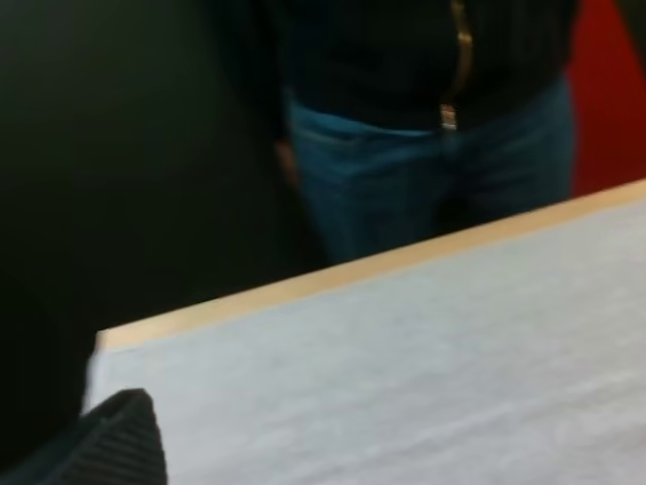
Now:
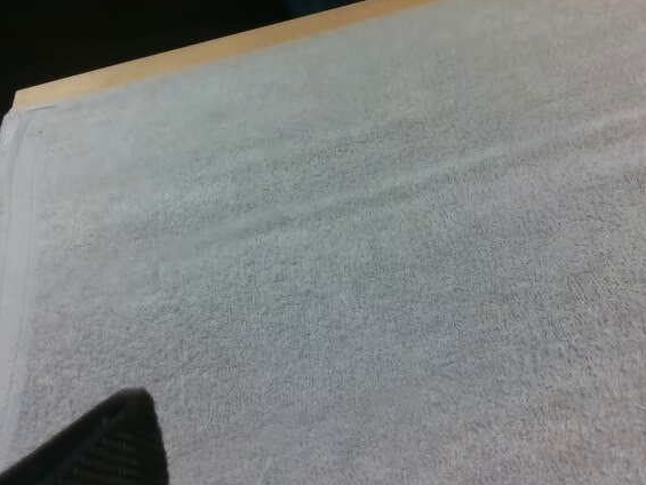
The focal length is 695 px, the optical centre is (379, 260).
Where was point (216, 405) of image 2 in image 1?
out of view
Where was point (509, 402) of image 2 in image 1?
out of view
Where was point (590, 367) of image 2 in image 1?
out of view
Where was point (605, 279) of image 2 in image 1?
out of view
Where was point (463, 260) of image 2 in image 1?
out of view
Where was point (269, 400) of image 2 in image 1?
out of view
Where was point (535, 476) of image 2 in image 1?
out of view
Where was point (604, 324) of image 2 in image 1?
out of view
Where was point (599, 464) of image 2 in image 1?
out of view
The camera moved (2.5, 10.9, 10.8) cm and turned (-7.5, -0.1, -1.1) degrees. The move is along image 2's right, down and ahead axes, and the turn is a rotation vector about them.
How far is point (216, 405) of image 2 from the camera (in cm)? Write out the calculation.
In image 1: out of view, so can't triangulate
Estimated depth ~ 35.0 cm
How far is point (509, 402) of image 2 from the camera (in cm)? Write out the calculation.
In image 1: out of view, so can't triangulate
Estimated depth ~ 32.1 cm
